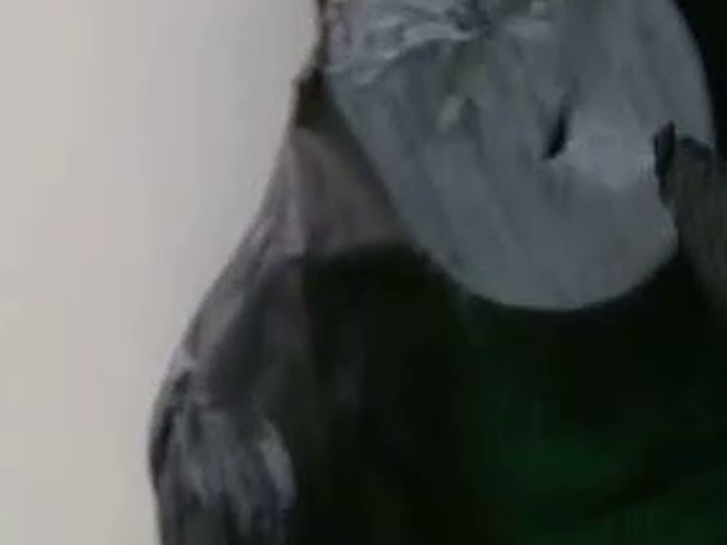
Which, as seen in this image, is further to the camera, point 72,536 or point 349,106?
point 72,536

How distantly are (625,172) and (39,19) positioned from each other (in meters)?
0.197

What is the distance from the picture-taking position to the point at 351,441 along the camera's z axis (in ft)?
0.632

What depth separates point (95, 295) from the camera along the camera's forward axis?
0.294m

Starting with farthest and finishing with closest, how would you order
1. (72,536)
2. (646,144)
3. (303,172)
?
(72,536) > (303,172) > (646,144)

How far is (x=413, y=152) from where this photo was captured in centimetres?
16.0

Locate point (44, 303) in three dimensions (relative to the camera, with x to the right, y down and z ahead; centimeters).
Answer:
(-12.2, 1.0, 30.7)

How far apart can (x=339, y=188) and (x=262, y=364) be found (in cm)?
4.9

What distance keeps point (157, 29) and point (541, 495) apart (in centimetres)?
14.7

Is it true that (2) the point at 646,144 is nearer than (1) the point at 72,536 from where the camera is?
Yes

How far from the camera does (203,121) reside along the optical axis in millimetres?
249

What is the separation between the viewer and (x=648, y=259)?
5.85 inches

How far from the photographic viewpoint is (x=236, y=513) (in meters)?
0.229

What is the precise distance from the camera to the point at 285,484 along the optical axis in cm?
21.2

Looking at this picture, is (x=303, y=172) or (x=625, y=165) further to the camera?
(x=303, y=172)

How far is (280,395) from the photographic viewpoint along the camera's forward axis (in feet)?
0.668

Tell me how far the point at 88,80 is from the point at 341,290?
128mm

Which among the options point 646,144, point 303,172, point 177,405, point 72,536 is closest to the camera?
point 646,144

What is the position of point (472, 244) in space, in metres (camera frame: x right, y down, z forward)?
(0.019, -0.004, 0.161)

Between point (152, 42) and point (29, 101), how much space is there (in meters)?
0.060

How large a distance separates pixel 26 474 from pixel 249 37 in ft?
0.648

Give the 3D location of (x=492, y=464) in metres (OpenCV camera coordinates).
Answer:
(0.025, 0.028, 0.177)

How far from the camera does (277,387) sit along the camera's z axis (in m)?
0.203
